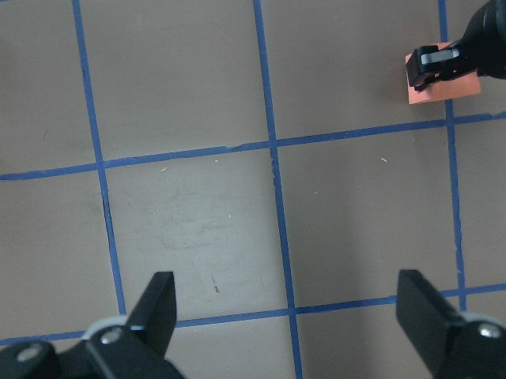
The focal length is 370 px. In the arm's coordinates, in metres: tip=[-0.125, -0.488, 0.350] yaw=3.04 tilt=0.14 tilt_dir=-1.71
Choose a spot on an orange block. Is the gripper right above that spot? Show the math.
Orange block: pixel (464, 86)
Where the gripper would land: (272, 199)
Gap right in the image: about 0.226 m
Gap up in the image: about 0.138 m
Image right, in the arm's axes = (cos(yaw), sin(yaw)) = (cos(3.04), sin(3.04)) = (-0.995, 0.101)
Image up, in the arm's axes = (-sin(yaw), cos(yaw)) = (-0.101, -0.995)
Move = gap right * image right + gap up * image up = 0.226 * (-0.995, 0.101) + 0.138 * (-0.101, -0.995) = (-0.239, -0.114) m
Goal = tip + move = (-0.125, -0.488) + (-0.239, -0.114) = (-0.364, -0.602) m
Distance to move = sqrt((-0.239)^2 + (-0.114)^2) = 0.265 m
Lined up (within 0.02 m)? 0.265 >= 0.02, so no
